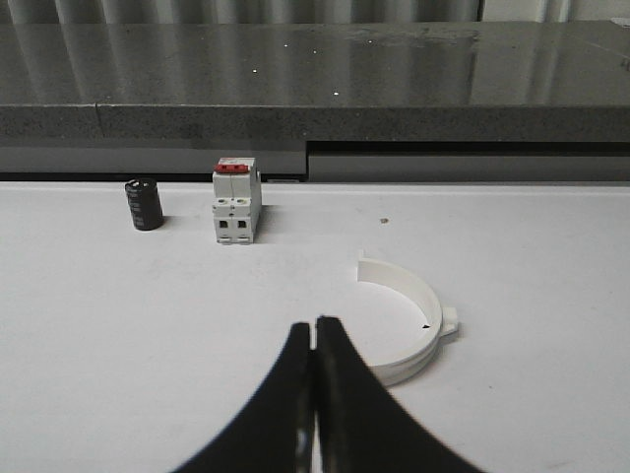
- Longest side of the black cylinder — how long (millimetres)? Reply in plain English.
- The estimated length of the black cylinder is 52 mm.
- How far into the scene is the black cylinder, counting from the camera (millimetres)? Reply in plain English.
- The black cylinder sits 475 mm from the camera.
